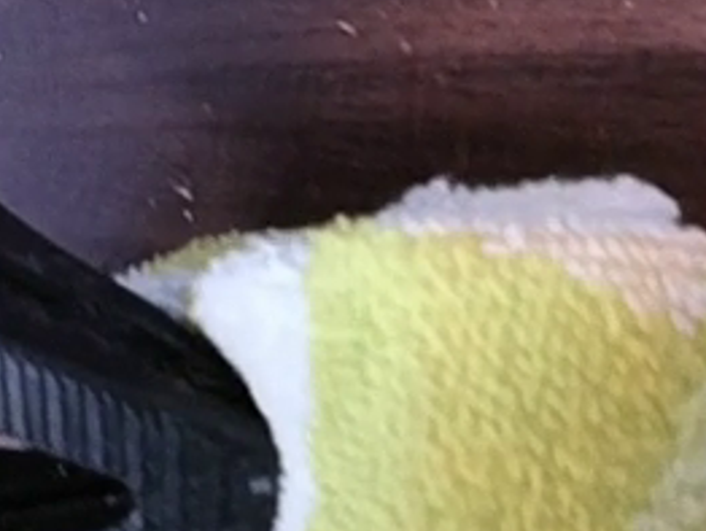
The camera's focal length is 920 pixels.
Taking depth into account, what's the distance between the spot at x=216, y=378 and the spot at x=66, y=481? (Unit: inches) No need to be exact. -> 1 inch
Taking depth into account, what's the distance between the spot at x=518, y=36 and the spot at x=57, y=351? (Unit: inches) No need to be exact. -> 2 inches
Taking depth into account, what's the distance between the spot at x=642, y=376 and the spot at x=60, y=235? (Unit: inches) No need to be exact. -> 5 inches
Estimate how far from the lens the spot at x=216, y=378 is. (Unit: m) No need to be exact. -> It's about 0.08 meters away.
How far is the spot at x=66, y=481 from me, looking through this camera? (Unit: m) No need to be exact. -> Around 0.09 meters.
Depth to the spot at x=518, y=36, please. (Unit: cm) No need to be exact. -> I'd estimate 10 centimeters.
